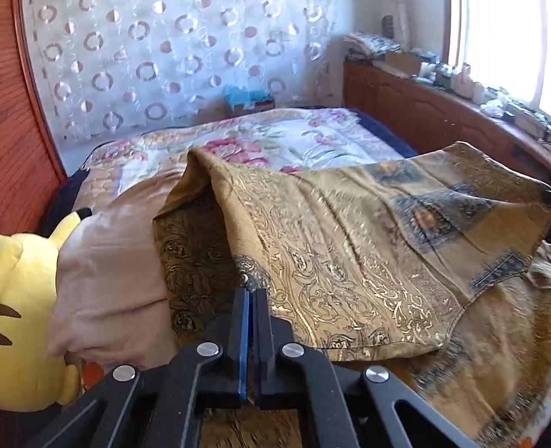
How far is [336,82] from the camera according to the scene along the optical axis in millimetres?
1982

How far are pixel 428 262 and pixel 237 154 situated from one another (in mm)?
879

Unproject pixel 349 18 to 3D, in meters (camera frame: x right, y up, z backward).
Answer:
(0.648, 1.659, -1.648)

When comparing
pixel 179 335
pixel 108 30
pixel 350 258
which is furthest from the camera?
pixel 108 30

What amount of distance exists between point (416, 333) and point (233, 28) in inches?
78.17

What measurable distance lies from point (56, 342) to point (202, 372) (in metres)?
0.20

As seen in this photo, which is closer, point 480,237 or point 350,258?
point 350,258

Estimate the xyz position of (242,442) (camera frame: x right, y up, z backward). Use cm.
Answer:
(-1.9, -14.9, -13.7)

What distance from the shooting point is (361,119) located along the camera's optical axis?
1.34 metres

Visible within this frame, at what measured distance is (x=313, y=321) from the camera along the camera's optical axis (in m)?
0.16

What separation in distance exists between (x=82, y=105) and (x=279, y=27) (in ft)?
4.95

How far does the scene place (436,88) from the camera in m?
1.33

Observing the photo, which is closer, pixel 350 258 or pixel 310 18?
pixel 350 258

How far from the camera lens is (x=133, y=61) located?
1363 millimetres

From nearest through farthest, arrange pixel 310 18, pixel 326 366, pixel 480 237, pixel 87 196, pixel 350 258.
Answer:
pixel 326 366 → pixel 350 258 → pixel 480 237 → pixel 87 196 → pixel 310 18

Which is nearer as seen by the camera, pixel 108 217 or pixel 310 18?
pixel 108 217

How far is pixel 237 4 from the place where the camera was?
1.37m

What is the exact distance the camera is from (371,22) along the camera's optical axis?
1.71m

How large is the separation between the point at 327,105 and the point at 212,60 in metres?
1.00

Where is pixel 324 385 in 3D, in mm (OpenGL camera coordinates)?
(14, -42, -61)

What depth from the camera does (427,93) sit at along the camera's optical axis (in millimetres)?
1323

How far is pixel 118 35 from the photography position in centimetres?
119.9
